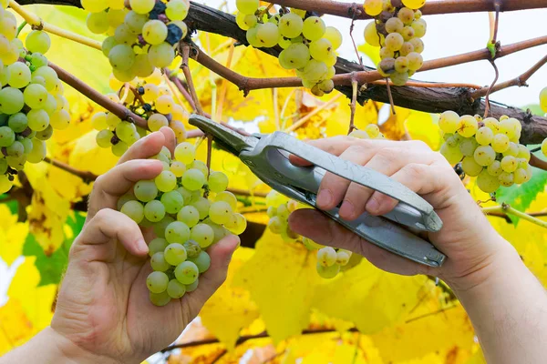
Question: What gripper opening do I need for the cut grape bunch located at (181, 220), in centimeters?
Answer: 9.4 cm

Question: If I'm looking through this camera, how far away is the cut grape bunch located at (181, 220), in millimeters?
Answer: 653 mm

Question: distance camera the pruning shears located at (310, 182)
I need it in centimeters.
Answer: 63.7 cm

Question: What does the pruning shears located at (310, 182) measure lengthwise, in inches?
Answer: 8.0 in

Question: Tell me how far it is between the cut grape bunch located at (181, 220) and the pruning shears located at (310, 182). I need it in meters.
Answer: 0.098 m

